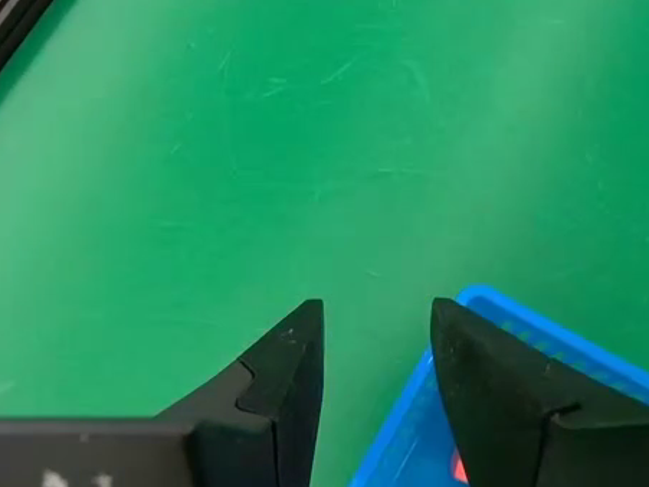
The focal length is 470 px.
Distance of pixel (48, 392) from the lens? roughly 9.8 inches
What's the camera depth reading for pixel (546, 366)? roughly 2.8 inches
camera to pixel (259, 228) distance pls roughly 9.9 inches
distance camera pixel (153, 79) roughly 11.6 inches
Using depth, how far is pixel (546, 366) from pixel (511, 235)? roughly 6.5 inches
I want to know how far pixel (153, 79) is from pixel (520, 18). roughly 8.7 inches
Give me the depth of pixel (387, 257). roughly 9.2 inches
